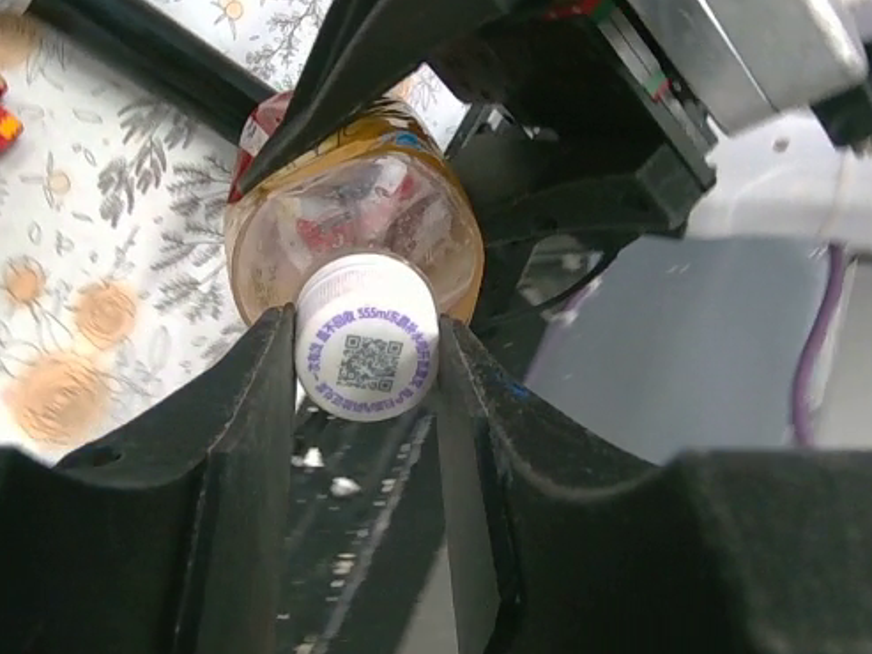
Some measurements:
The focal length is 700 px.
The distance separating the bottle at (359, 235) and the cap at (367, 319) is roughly 3.5 centimetres.
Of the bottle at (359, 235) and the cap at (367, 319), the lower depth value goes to the cap.
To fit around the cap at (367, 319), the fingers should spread 2.8 centimetres.
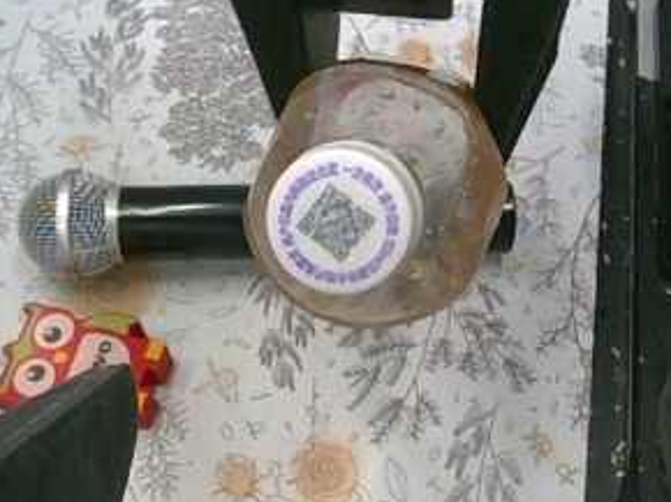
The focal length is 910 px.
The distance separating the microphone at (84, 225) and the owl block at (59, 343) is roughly 5.4 centimetres.
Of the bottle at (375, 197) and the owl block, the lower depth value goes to the bottle.
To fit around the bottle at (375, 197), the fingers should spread 5.6 centimetres.
